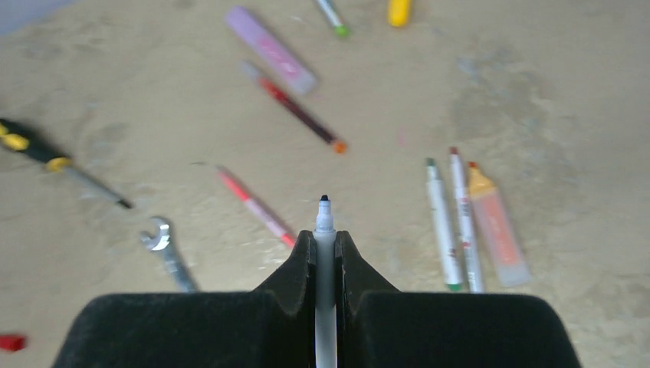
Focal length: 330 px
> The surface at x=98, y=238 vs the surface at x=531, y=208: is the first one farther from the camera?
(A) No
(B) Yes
B
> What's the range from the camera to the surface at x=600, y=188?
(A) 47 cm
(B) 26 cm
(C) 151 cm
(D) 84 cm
B
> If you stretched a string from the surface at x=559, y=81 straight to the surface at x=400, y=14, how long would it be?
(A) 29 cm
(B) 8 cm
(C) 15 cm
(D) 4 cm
C
